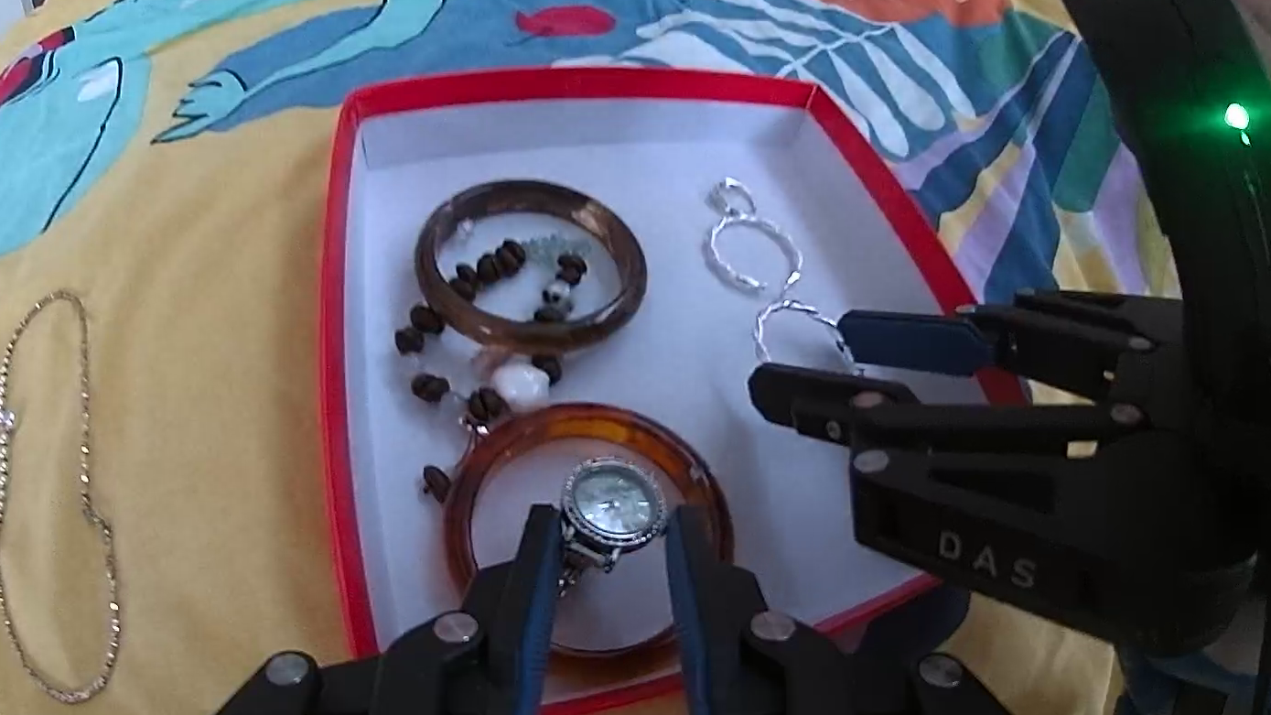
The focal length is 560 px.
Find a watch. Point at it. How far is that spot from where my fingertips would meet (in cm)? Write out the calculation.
Where the fingertips would meet: pixel (614, 521), depth ≈ 13.1 cm
Watch: pixel (615, 511), depth ≈ 12.1 cm
Ahead = object depth − fingertip depth = 12.1 − 13.1 = -1.0 cm
Right of the fingertips ≈ 0.0 cm
Down from the fingertips ≈ -0.5 cm
Distance = √(ahead² + right² + down²) = √((-1.0)² + 0.0² + (-0.5)²) = 1.1 cm
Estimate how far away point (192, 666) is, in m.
0.105
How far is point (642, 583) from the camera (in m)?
0.141
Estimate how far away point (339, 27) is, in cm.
26.6
